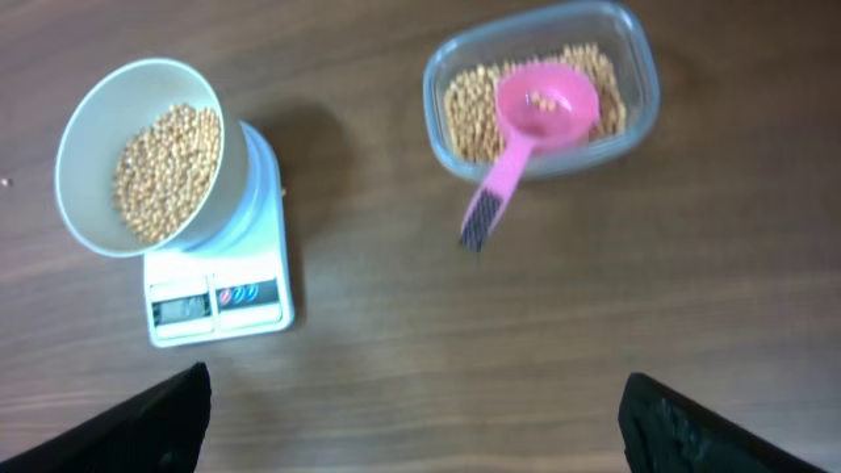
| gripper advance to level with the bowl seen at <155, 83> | 32.6 cm |
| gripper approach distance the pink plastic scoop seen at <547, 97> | 28.0 cm |
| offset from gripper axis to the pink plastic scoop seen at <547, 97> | 10.2 cm to the right; 3.1 cm up |
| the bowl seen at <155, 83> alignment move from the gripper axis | 23.5 cm to the left; 3.9 cm up |
